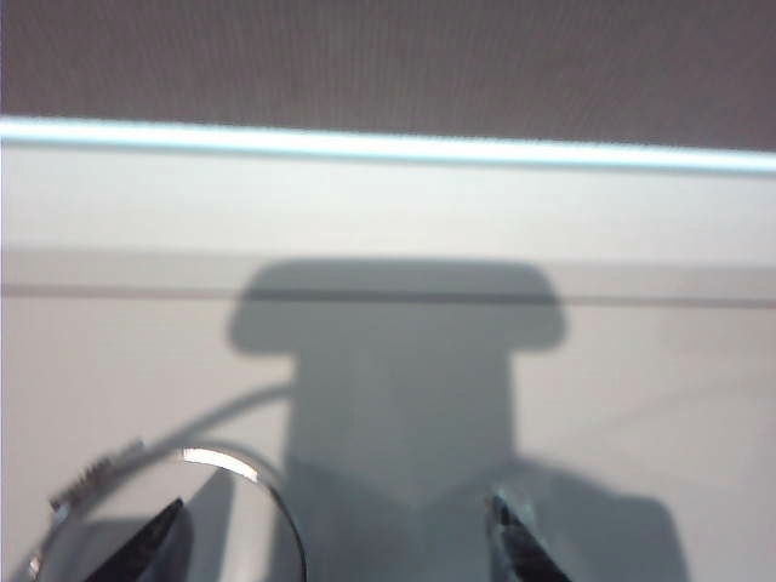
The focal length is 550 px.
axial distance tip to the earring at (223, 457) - 3.1 centimeters
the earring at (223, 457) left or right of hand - Left
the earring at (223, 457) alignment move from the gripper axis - 3.4 centimeters to the left, 2.5 centimeters down
